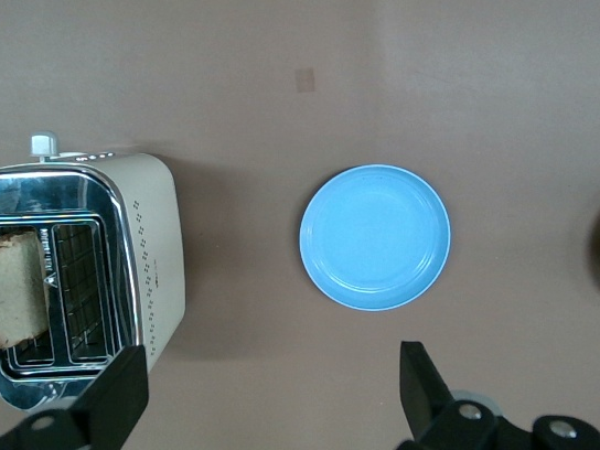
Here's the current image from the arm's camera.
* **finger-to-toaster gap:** 28.8 centimetres
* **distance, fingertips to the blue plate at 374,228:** 42.3 centimetres
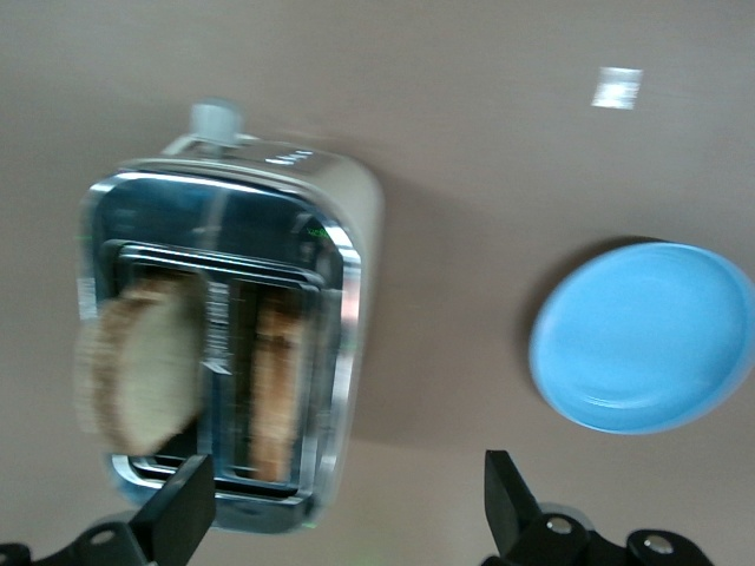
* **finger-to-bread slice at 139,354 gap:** 13.2 centimetres
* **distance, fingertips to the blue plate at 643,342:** 37.6 centimetres
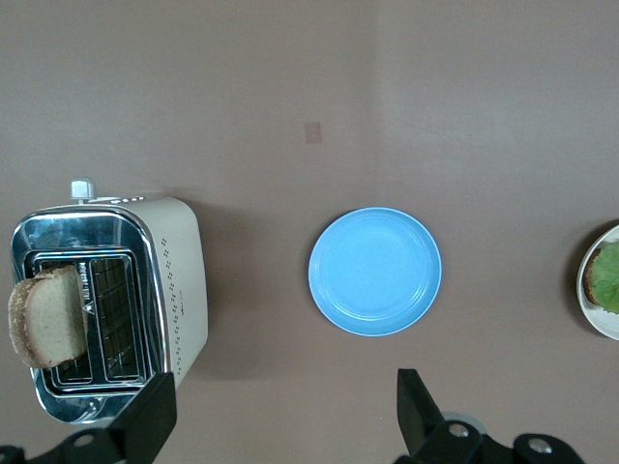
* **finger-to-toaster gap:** 28.6 centimetres
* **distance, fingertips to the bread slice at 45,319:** 33.1 centimetres
